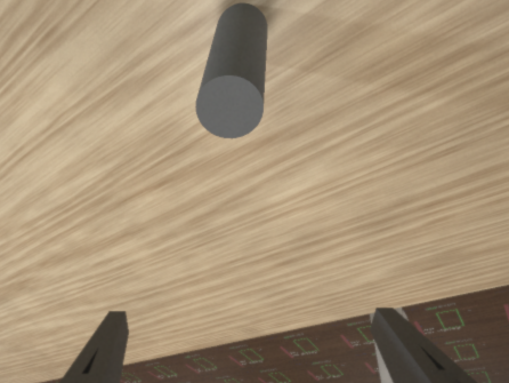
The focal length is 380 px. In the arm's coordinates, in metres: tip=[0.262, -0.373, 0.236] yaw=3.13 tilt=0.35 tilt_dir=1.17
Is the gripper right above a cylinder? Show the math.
Cylinder: pixel (234, 73)
Where the gripper would land: (265, 55)
Offset right in the picture ≈ -0.010 m
Offset up in the picture ≈ 0.022 m, ignoring height (the point only appears below the landing spot because of the viewpoint)
Picture right, in the arm's axes = (cos(yaw), sin(yaw)) = (cos(3.13), sin(3.13)) = (-1.000, 0.012)
Picture up, in the arm's axes = (-sin(yaw), cos(yaw)) = (-0.012, -1.000)
Move = offset right × picture right + offset up × picture up = -0.010 × (-1.000, 0.012) + 0.022 × (-0.012, -1.000) = (0.010, -0.022) m
New position = tip + move = (0.262, -0.373) + (0.010, -0.022) = (0.272, -0.395) m
Length of the move = √(0.010² + (-0.022)²) = 0.024 m
Lined up (within 0.02 m)? 0.024 ≥ 0.02, so no
